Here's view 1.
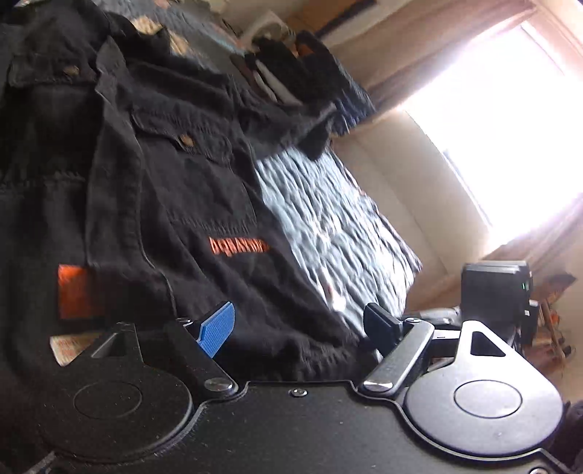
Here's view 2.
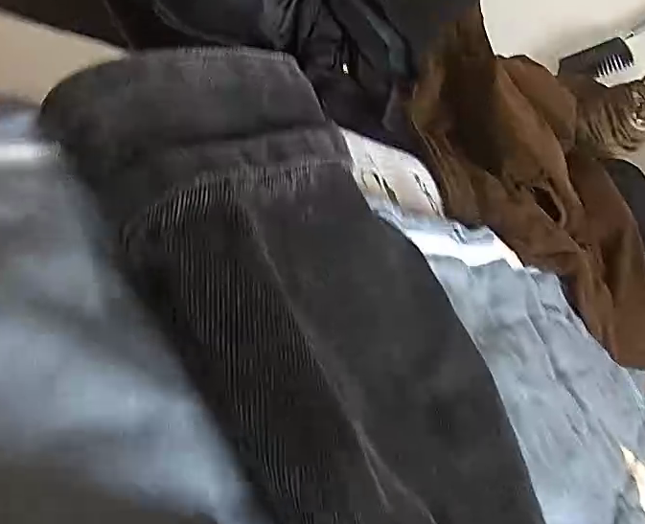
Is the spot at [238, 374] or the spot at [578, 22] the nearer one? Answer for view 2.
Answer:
the spot at [238, 374]
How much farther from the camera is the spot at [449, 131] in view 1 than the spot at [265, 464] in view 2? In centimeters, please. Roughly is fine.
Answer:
119 cm
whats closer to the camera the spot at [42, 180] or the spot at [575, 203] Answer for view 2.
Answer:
the spot at [42, 180]
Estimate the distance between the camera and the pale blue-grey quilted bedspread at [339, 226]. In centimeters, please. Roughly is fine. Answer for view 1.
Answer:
59 cm
